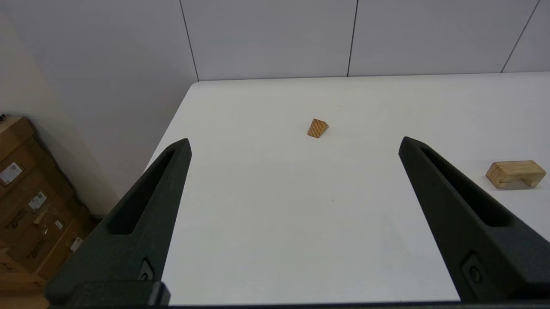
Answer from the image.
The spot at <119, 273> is 26.4 centimetres above the table.
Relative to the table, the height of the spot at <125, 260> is 26.3 centimetres.
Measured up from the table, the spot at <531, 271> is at 26.3 centimetres.
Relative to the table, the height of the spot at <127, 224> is 25.7 centimetres.
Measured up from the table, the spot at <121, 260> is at 26.3 centimetres.
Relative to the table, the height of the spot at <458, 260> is 24.5 centimetres.
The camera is 32.4 centimetres above the table.
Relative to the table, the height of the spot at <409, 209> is 0.0 centimetres.
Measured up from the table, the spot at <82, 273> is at 26.5 centimetres.
